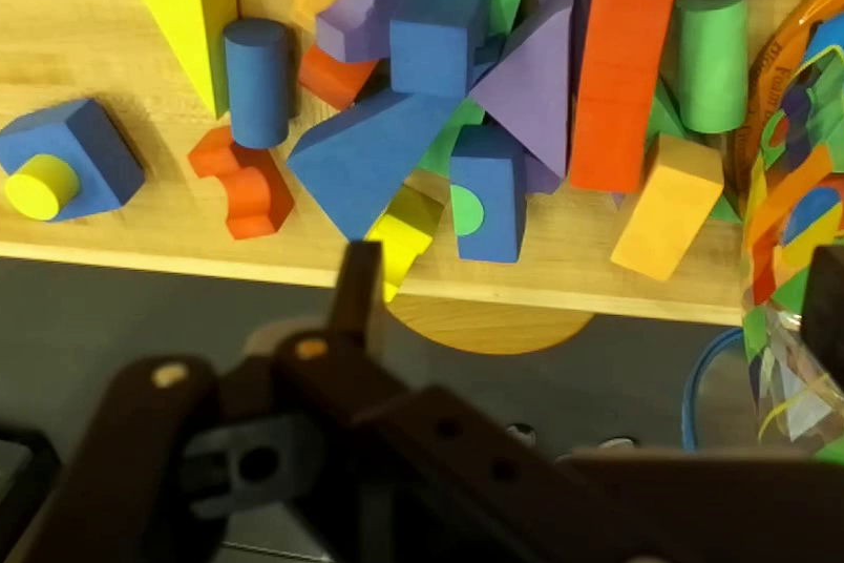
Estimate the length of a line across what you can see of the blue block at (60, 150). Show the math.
Physical size ≈ 8.3 cm
Endpoints: (35, 112), (101, 212)
Size in pixels = √((101 − 35)² + (212 − 112)²) = 120 px
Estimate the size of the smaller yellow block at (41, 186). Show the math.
Physical size ≈ 4.9 cm
Endpoints: (18, 210), (65, 163)
Size in pixels = √((65 − 18)² + (210 − 163)²) = 66 px
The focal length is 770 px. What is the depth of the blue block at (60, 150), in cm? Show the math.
Depth = focal length × physical size ÷ size in pixels = 770 × 8.3 ÷ 120 = 53.3 cm
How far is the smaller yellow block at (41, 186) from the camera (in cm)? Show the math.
Depth = focal length × physical size ÷ size in pixels = 770 × 4.9 ÷ 66 = 57.2 cm
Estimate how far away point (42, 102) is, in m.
0.580
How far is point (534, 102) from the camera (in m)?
0.418
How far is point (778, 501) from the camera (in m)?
0.087
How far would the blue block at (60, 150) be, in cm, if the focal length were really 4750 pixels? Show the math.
Depth = focal length × physical size ÷ size in pixels = 4750 × 8.3 ÷ 120 = 328.5 cm
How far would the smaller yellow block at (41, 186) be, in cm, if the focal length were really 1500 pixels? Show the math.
Depth = focal length × physical size ÷ size in pixels = 1500 × 4.9 ÷ 66 = 111.4 cm
